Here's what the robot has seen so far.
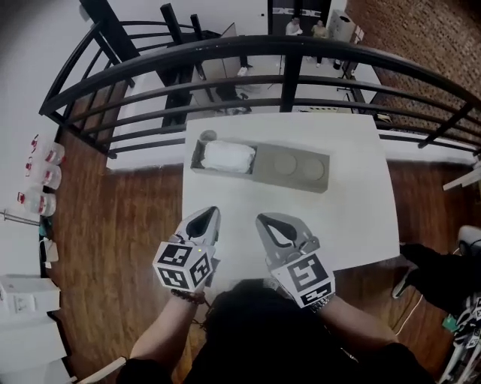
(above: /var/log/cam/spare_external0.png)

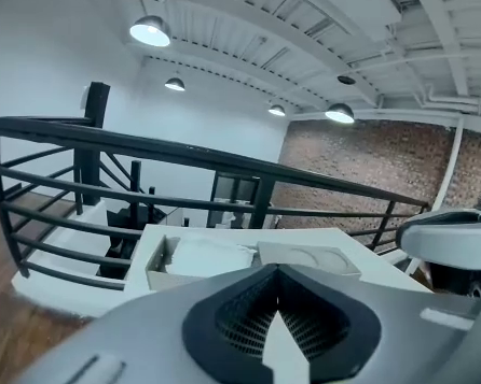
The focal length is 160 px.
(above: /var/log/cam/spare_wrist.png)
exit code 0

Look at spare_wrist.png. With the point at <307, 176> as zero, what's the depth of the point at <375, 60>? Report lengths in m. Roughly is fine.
About 0.8 metres further away.
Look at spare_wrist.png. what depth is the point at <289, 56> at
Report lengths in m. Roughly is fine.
It's about 2.6 metres away.
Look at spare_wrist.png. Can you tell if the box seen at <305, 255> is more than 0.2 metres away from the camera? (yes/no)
Yes.
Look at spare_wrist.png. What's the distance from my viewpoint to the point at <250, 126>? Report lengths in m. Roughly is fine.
Around 5.9 metres.
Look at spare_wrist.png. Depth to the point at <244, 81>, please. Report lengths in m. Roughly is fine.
About 5.0 metres.
